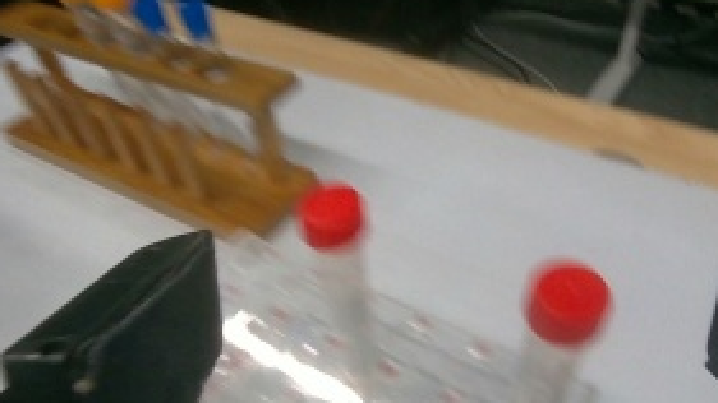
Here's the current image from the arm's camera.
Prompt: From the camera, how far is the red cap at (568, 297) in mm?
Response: The range from the camera to the red cap at (568, 297) is 140 mm.

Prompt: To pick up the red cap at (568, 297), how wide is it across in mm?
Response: The true width of the red cap at (568, 297) is 17 mm.

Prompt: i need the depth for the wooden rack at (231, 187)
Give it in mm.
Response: The distance between the lens and the wooden rack at (231, 187) is 350 mm.

